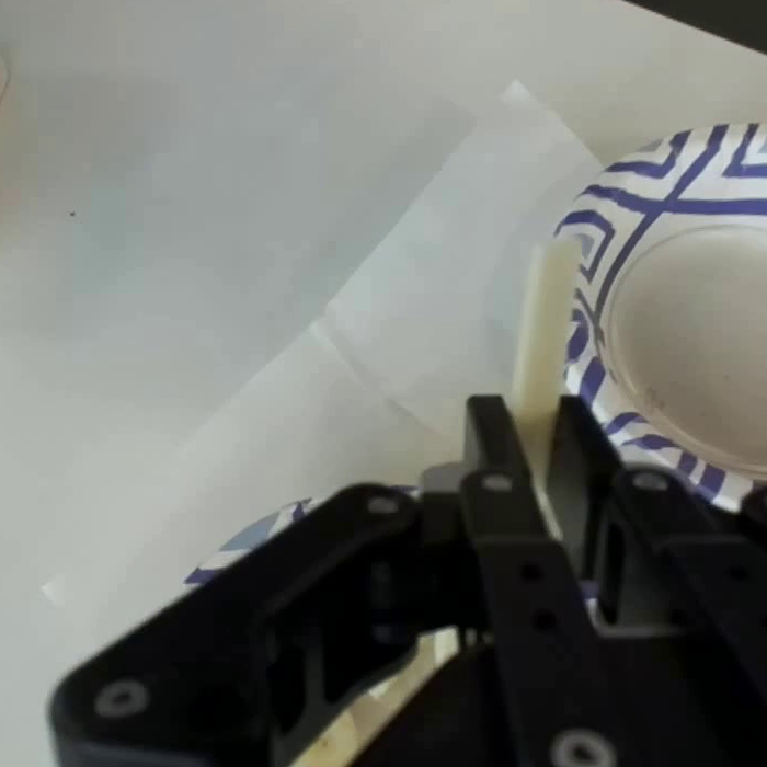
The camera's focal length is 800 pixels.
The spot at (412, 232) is 3 centimetres above the table.
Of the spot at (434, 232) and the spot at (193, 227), the spot at (434, 232) is higher.
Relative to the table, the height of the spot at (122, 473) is 0 centimetres.
